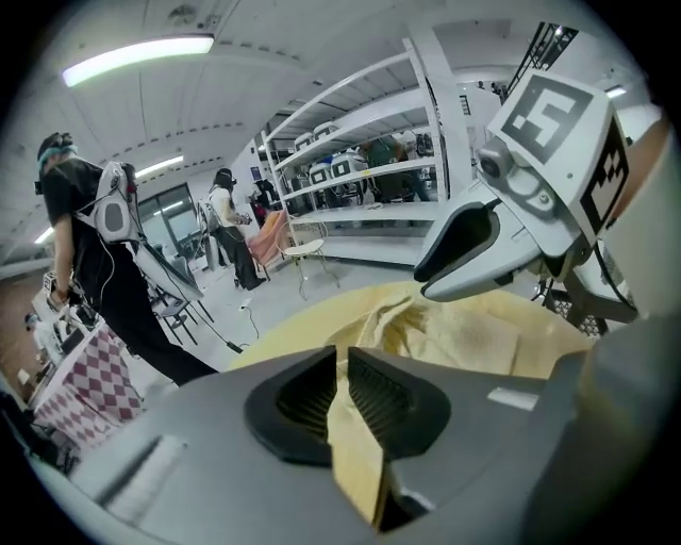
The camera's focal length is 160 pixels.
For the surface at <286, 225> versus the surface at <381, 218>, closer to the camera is the surface at <381, 218>.
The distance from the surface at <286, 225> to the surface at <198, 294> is 1.49 meters.
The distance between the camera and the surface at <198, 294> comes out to 1.43 meters.
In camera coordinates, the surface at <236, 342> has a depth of 1.32 meters.
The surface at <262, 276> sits 2.48 meters from the camera.
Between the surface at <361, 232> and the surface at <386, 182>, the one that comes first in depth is the surface at <386, 182>.
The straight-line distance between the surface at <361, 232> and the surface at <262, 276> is 1.75 meters.
